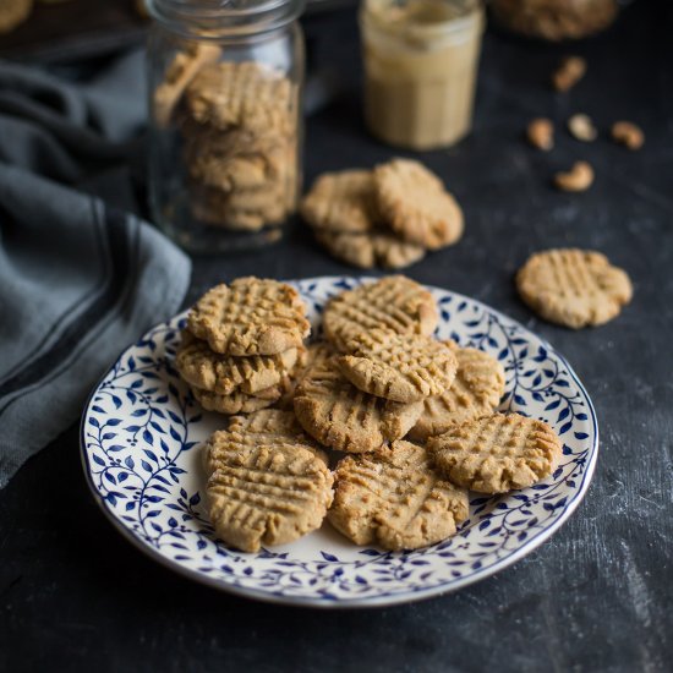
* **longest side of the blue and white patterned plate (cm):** 23.0
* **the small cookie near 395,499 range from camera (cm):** 63.8
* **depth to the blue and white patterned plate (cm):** 62.4
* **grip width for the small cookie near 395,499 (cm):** 6.0
